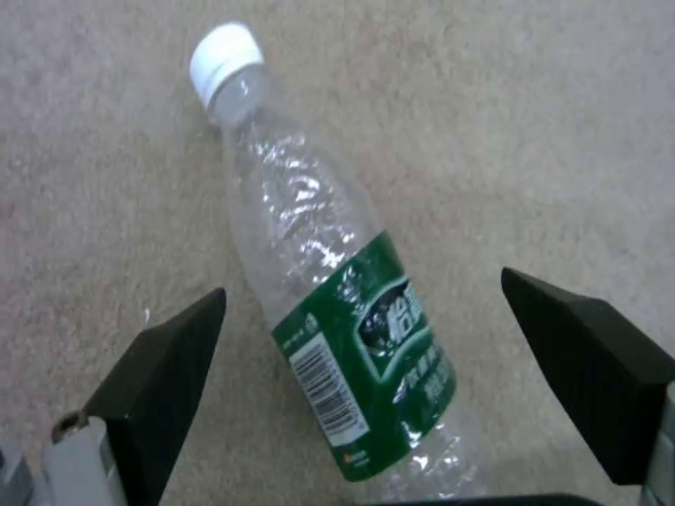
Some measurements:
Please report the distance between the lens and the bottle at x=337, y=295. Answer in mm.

118 millimetres

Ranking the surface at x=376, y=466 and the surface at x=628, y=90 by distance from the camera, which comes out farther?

the surface at x=628, y=90

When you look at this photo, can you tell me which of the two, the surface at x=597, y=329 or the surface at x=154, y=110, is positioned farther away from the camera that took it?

the surface at x=154, y=110

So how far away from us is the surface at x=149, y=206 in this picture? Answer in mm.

153 millimetres

